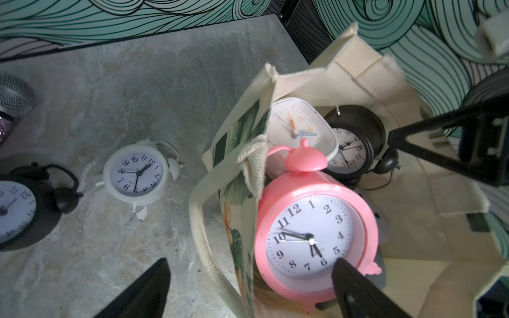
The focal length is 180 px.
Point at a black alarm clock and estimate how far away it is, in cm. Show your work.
Location: (358, 126)
Endpoints: (360, 176), (361, 106)
Apparent span = √((361 - 360)² + (176 - 106)²) = 70 px
True span ≈ 8.4 cm
Depth = focal length · true span / apparent span = 180 · 8.4 / 70 = 21.6 cm
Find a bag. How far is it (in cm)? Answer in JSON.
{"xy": [426, 206], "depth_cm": 20.6}
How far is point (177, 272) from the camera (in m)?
0.286
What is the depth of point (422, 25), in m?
0.384
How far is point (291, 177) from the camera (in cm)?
15.9
